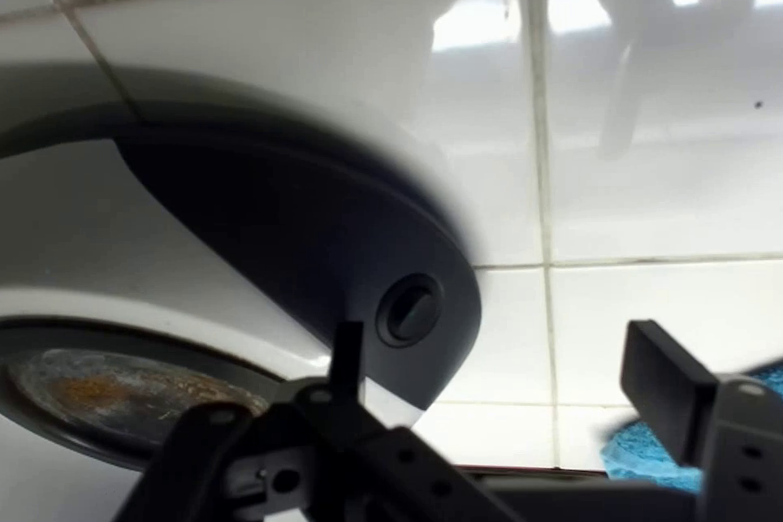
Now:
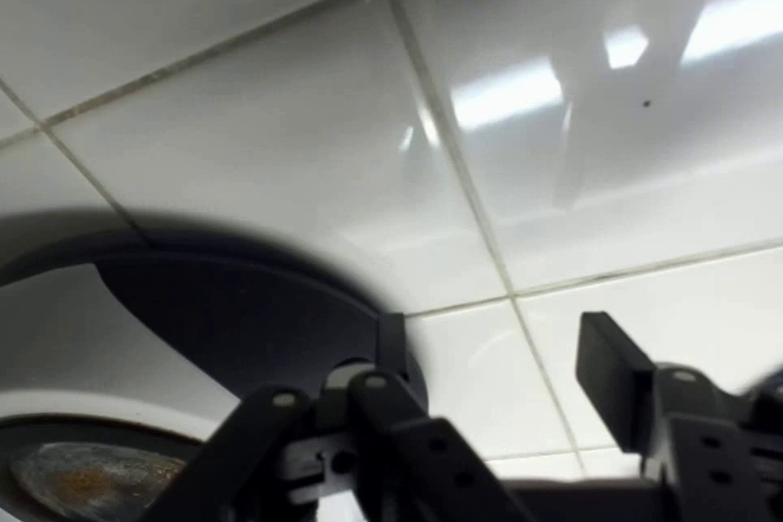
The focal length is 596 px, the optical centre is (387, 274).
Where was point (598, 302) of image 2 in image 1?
[628, 282]
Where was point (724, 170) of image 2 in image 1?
out of view
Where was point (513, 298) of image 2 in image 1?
[548, 267]
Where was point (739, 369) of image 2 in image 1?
[734, 357]
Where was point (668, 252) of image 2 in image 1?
[716, 247]
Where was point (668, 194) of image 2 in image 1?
[741, 194]
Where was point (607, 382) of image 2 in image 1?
[662, 383]
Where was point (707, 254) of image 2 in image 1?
[752, 254]
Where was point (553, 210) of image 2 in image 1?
[620, 191]
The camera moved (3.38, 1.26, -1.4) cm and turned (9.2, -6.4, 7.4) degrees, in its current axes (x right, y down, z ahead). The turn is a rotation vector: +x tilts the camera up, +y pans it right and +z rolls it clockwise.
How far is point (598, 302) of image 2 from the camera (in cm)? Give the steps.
In image 1: (628, 282)
Lens distortion: small
With the camera's turn undone = (628, 282) rotated by (-9.2, 6.4, -7.4) degrees = (718, 344)
Parallax in x = 718 - 598 = 120 px
Pixels from centre = 718 - 387 = 331 px
Depth = (focal length × move right - pixels from centre × move ahead) / parallax = (596 × 3.38 - 331 × (-1.4)) / 120 = (2014.48 - (-463.4)) / 120 = 2477.88 / 120 = 20.6 cm
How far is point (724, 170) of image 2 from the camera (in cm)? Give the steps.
In image 1: out of view, so can't triangulate
Depth ≈ 16.2 cm
